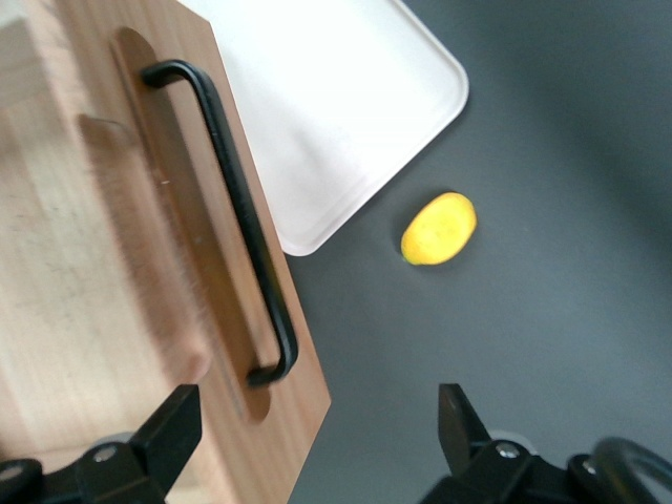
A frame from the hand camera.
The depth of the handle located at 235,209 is 192 mm.
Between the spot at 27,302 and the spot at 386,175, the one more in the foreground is the spot at 27,302.
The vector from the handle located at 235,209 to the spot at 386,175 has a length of 265 mm.
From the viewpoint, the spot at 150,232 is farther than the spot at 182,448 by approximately 47 mm.
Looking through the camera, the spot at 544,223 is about 405 mm away.
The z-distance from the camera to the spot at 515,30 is 376 mm.
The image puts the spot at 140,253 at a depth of 166 mm.
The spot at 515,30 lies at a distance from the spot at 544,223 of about 186 mm.
